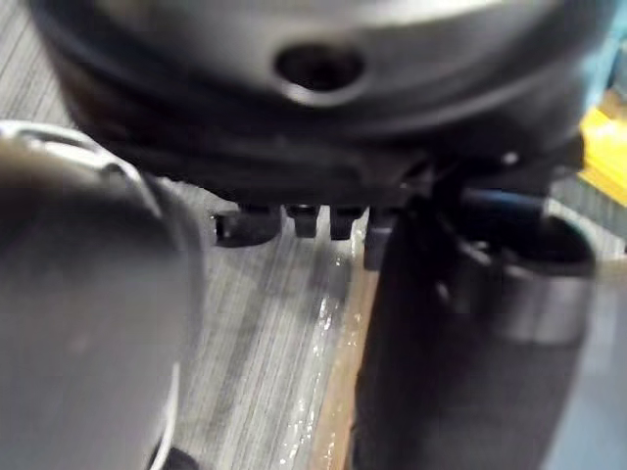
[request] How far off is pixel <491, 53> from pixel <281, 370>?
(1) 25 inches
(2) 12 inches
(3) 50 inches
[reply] 1
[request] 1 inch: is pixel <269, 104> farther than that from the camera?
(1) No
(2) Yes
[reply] 2
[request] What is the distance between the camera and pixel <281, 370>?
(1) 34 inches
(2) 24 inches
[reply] 2
